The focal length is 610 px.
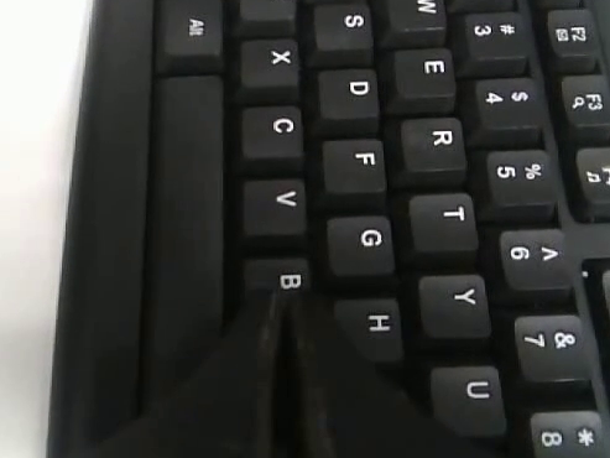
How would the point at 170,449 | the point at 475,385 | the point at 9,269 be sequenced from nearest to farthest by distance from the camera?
1. the point at 170,449
2. the point at 475,385
3. the point at 9,269

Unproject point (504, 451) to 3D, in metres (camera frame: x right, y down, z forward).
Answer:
(0.040, 0.044, 0.128)

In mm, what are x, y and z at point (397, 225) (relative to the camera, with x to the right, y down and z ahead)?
(21, -1, 141)

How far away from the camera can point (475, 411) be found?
128 millimetres

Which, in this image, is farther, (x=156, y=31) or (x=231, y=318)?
(x=156, y=31)

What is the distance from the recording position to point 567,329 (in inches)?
5.25

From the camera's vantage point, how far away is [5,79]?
164 mm

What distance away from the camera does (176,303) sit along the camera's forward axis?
0.438 feet

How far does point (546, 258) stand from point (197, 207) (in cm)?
7.8

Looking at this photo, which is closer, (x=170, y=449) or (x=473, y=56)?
(x=170, y=449)

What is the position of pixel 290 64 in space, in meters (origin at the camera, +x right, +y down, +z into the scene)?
(-0.004, -0.041, 0.150)

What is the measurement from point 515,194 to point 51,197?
0.115 m

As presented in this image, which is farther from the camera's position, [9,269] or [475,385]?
[9,269]

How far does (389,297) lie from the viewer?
0.445 ft

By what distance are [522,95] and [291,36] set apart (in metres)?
0.059

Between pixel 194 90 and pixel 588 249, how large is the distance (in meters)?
0.099

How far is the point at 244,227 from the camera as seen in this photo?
0.138 metres

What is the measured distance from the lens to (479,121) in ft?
0.481

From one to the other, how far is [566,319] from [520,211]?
2.5cm

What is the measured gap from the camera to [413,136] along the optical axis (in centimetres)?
14.5

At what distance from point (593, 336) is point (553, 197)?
0.102 feet

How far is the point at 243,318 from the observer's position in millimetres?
102

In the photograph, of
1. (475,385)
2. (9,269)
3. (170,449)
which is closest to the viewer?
(170,449)
